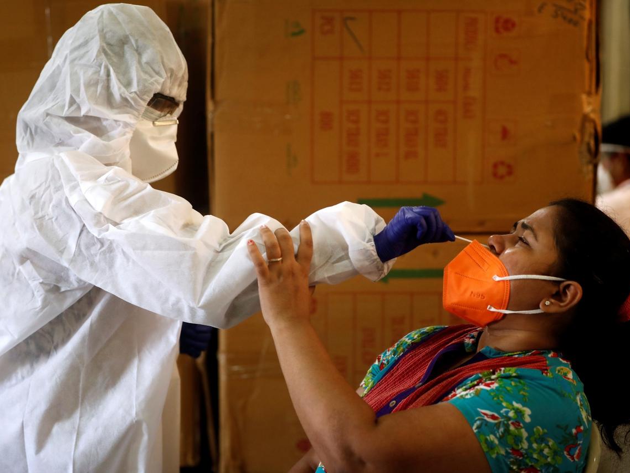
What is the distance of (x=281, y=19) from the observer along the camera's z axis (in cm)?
167

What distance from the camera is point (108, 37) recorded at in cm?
124

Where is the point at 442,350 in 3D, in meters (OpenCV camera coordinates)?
(0.23, 0.20, 1.19)

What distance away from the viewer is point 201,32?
1.85 m

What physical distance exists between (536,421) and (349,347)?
2.83 feet

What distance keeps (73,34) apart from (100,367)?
622 mm

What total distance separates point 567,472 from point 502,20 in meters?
1.13

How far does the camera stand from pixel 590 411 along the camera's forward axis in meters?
1.12

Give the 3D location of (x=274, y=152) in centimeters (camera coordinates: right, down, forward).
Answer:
(-10, -22, 171)

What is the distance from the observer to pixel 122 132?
1249mm

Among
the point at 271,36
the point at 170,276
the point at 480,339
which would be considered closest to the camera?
the point at 170,276

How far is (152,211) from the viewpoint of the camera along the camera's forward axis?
3.51ft

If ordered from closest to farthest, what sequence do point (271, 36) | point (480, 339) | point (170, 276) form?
point (170, 276)
point (480, 339)
point (271, 36)

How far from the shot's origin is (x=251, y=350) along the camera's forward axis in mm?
1776

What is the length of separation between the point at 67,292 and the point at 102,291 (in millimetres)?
60

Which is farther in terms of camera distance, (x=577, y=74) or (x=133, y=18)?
(x=577, y=74)

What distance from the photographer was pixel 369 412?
3.05ft

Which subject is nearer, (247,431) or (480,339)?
(480,339)

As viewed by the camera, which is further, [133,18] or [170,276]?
[133,18]

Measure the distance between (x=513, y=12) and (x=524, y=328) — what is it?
3.00ft

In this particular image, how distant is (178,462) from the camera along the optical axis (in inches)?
56.0

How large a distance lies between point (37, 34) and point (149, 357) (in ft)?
3.15

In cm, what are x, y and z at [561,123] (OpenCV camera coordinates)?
(62, -29, 171)
